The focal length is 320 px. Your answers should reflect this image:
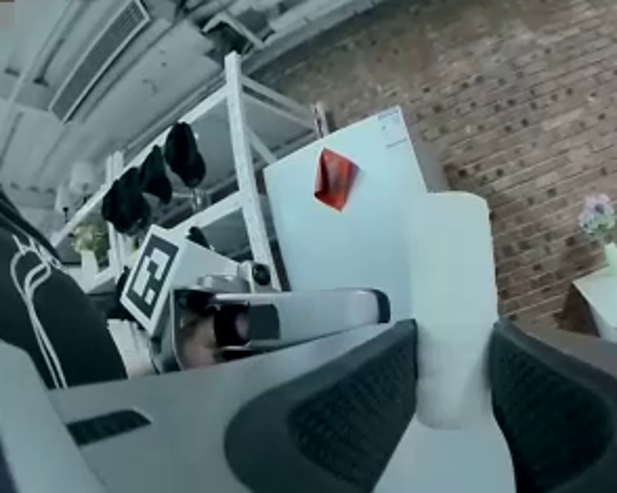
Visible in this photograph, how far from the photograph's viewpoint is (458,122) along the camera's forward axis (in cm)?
134.5

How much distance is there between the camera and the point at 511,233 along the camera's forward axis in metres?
1.25

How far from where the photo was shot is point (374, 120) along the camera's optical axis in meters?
0.93

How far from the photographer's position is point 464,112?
4.334 ft

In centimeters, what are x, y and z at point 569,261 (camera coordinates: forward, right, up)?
(110.3, 112.5, -13.3)

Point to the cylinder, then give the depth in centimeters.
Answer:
(452, 301), 10.8 centimeters

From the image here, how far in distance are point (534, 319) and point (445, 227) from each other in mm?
1507

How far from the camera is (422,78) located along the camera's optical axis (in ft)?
4.71

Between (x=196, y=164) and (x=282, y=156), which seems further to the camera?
(x=282, y=156)

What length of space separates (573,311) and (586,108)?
1001 mm

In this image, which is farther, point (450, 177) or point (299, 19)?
point (299, 19)

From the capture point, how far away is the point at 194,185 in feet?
4.42

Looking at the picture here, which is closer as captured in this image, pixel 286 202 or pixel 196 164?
pixel 286 202

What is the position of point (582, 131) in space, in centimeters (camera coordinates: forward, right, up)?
(99.3, 121.6, 48.8)

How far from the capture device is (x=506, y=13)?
1125 millimetres

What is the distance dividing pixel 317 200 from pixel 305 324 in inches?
34.88

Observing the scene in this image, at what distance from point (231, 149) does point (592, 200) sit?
1732 millimetres

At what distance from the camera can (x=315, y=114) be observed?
1721 millimetres
